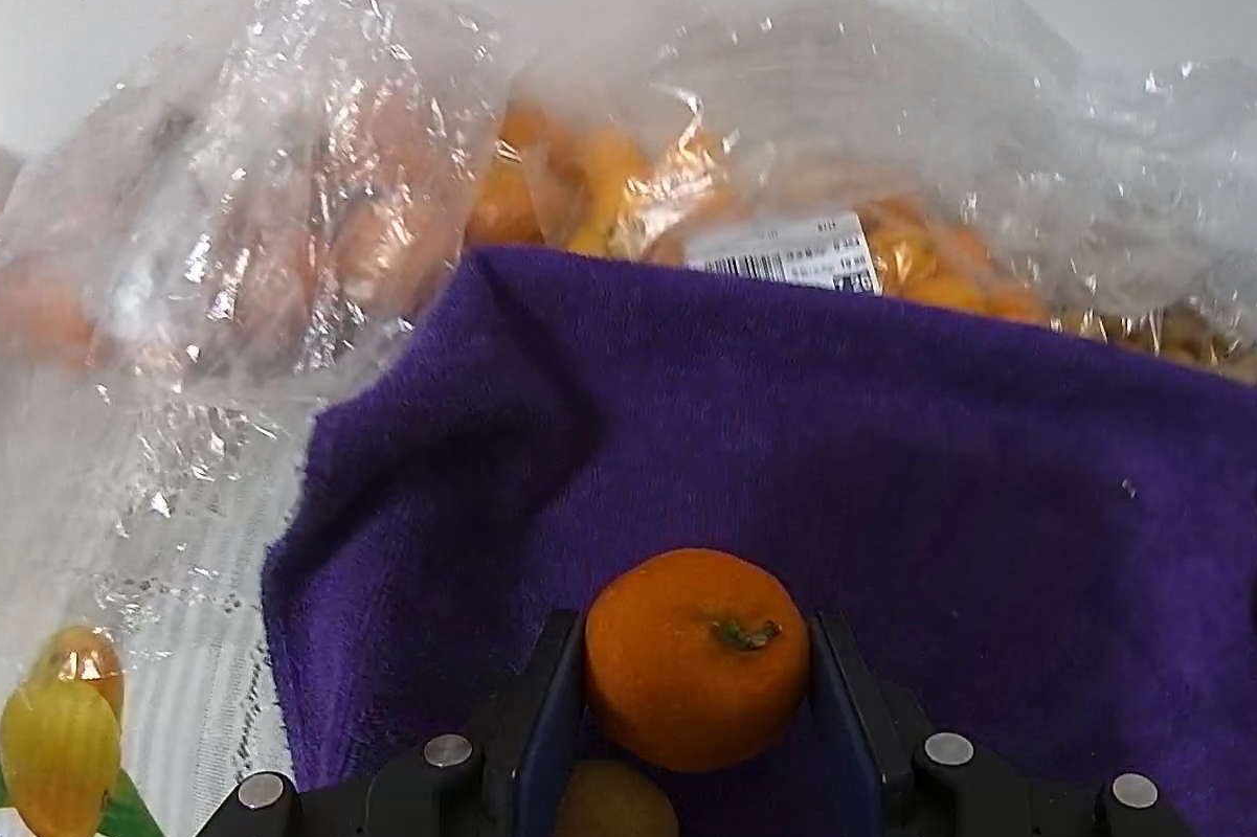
Between the orange at pixel (697, 651) and the purple cloth, which is nearer the lens? -> The nearer one is the orange.
To grasp the orange at pixel (697, 651), what opening width is needed? -> I'd estimate 37 millimeters.
How far does the orange at pixel (697, 651) sit from the purple cloth at pixel (1047, 533)? -> Straight line: 128 millimeters.
